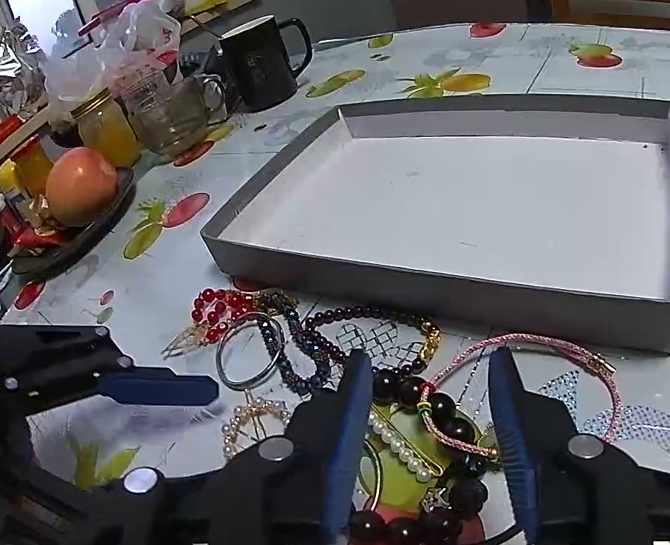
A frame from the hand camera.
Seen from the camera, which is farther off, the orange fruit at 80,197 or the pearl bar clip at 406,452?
The orange fruit, I'd say.

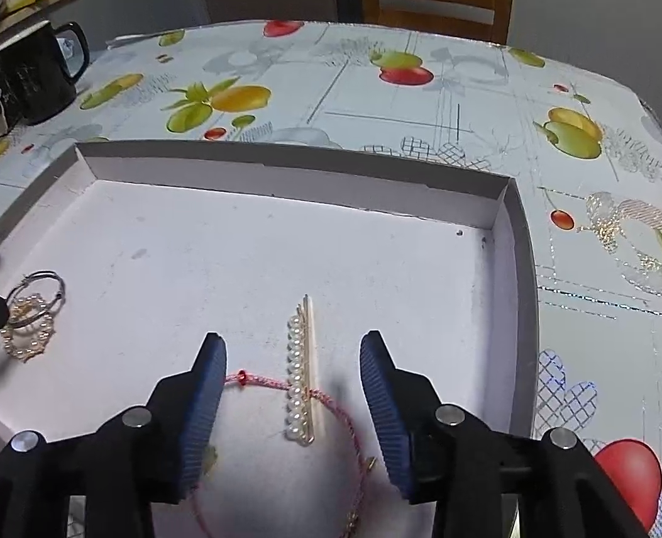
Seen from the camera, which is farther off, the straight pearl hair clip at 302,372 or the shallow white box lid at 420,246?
The shallow white box lid, I'd say.

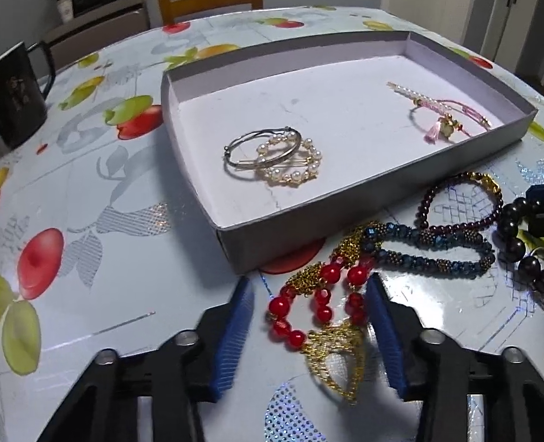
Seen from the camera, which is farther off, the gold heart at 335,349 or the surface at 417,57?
The surface at 417,57, I'd say.

